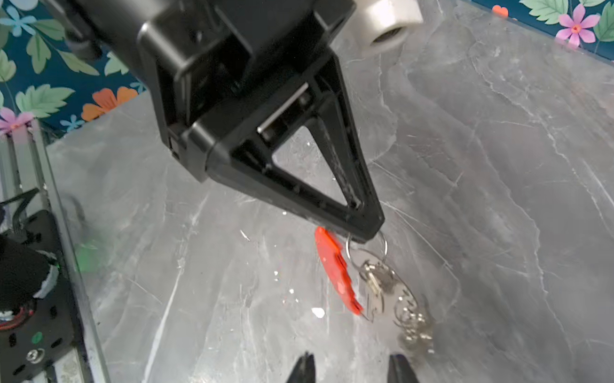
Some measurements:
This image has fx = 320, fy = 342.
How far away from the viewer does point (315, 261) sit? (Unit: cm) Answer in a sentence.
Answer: In camera coordinates, point (315, 261) has a depth of 34.6 cm.
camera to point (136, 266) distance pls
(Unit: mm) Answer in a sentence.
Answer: Looking through the camera, point (136, 266) is about 397 mm away.
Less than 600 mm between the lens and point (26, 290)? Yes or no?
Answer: Yes.
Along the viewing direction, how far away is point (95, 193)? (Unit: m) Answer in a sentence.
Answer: Point (95, 193) has a depth from the camera of 0.476 m.
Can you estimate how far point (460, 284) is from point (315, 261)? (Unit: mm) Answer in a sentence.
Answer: The actual distance between point (315, 261) and point (460, 284) is close to 151 mm.
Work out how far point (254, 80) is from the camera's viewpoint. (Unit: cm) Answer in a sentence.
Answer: Relative to the camera, point (254, 80) sits at a depth of 11.3 cm.
